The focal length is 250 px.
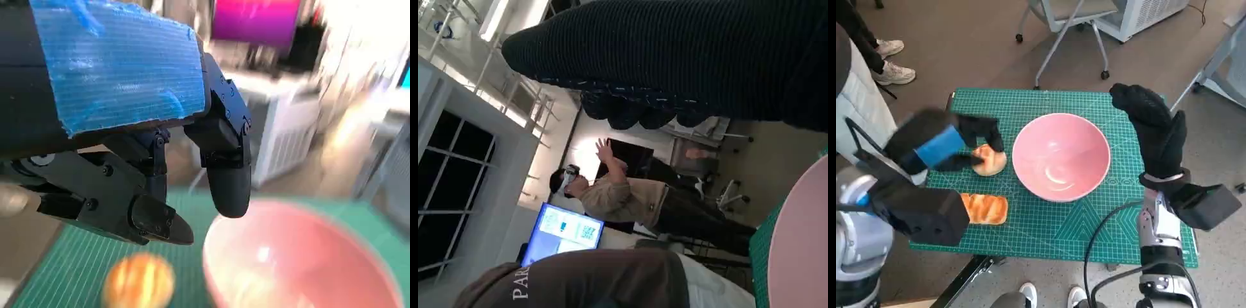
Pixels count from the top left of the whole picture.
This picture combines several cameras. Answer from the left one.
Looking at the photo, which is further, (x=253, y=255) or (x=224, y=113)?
(x=253, y=255)

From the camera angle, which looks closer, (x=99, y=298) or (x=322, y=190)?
(x=99, y=298)

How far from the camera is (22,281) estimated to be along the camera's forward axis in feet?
1.05

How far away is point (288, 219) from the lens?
0.35 meters

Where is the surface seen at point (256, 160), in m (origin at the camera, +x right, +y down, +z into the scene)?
(0.332, 0.028, 1.596)

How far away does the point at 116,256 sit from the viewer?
1.229 feet

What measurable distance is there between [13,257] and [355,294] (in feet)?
1.47

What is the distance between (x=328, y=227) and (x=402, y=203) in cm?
85.2

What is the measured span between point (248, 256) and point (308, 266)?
0.08 meters

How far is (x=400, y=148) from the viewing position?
0.91m

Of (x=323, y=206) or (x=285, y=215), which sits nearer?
(x=285, y=215)

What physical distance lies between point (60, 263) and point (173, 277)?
16.1cm

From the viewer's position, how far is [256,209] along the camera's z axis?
341 millimetres

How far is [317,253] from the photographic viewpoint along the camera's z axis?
330 mm

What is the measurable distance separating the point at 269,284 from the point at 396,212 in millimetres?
909

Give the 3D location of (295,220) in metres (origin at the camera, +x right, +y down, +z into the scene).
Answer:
(0.127, 0.089, 0.347)

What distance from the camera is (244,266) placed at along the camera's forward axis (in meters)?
0.34

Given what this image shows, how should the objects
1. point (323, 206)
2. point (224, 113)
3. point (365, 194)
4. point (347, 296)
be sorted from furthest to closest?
point (365, 194), point (323, 206), point (347, 296), point (224, 113)

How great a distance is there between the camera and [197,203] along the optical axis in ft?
1.71

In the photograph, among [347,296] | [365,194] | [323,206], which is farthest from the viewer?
[365,194]

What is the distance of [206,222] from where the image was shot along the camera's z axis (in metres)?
0.47

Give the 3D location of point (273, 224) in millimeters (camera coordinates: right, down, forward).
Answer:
(97, 95, 347)

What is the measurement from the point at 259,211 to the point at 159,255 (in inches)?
6.65
